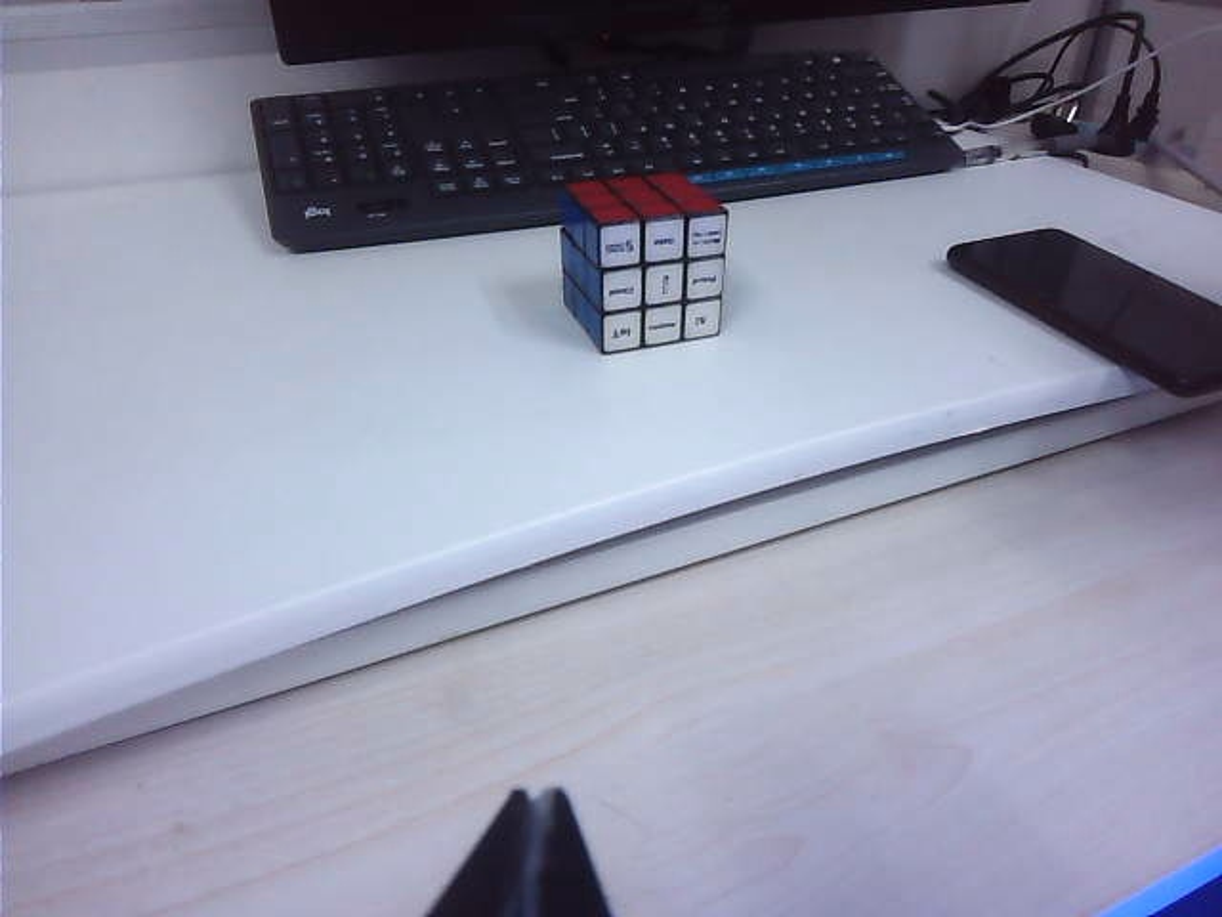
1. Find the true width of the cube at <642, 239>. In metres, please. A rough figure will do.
0.07m.
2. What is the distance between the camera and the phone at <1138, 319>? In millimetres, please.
384mm.
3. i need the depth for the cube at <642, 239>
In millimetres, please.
355mm.
